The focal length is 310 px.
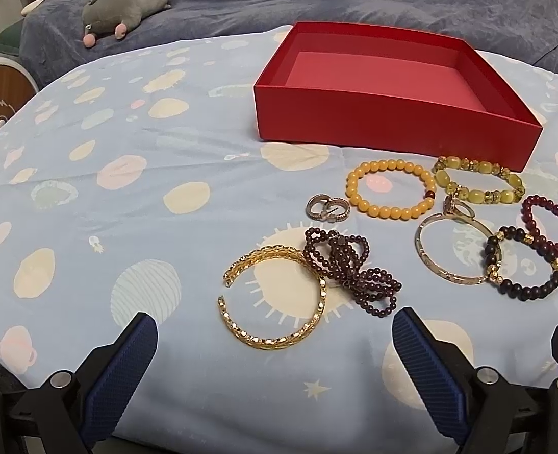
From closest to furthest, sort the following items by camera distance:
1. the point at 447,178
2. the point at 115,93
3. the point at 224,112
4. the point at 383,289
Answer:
1. the point at 383,289
2. the point at 447,178
3. the point at 224,112
4. the point at 115,93

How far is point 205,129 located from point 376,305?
0.705ft

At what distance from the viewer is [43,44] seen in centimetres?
80.0

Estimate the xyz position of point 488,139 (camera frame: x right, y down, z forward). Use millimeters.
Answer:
(169, -70, 205)

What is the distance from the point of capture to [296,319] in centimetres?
15.6

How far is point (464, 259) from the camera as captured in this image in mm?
170

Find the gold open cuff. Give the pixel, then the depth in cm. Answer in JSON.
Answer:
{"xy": [274, 294], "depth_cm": 16.6}

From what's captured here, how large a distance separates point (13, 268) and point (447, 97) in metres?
0.464

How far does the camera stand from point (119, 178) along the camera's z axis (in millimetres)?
241

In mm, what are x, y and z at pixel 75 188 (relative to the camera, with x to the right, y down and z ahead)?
(-183, -34, 240)

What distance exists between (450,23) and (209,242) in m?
1.095

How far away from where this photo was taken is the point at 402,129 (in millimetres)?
222

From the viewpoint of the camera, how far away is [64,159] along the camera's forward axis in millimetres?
275

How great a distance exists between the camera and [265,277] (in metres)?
0.174

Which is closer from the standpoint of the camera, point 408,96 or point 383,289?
point 383,289

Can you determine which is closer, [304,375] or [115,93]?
[304,375]

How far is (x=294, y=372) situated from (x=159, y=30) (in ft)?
3.583

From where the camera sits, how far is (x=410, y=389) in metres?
0.125
